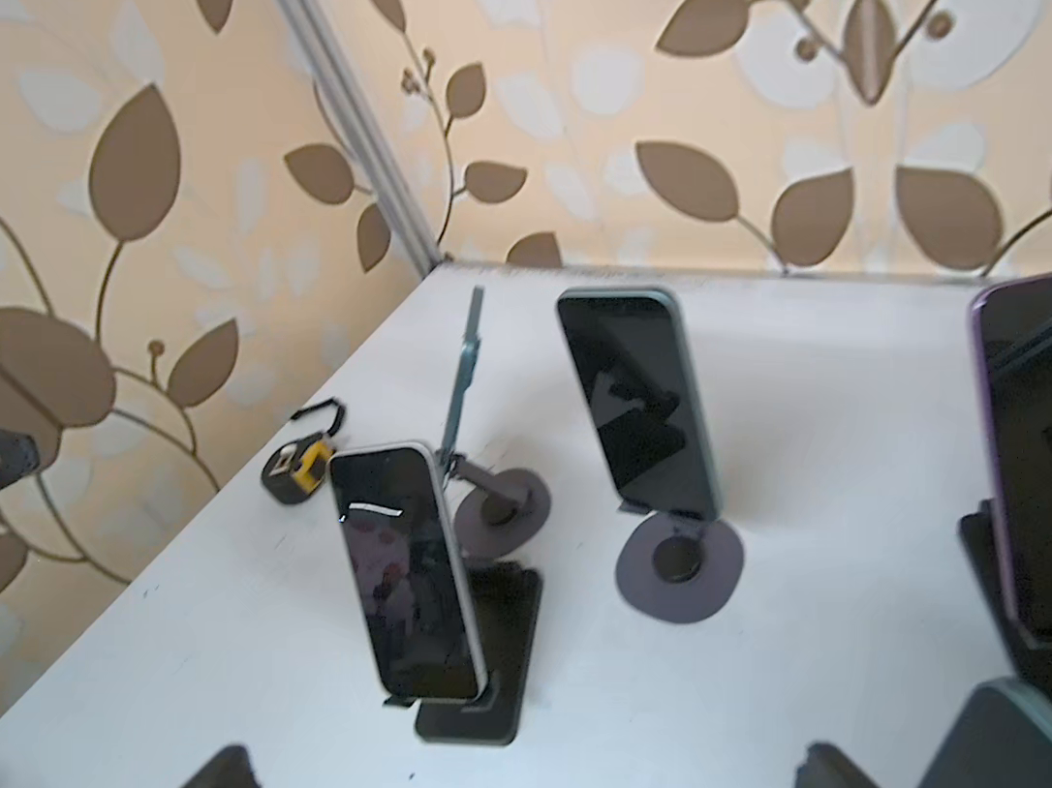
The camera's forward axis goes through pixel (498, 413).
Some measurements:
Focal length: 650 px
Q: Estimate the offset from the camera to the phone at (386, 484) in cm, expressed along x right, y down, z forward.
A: (-8.0, 4.0, 36.7)
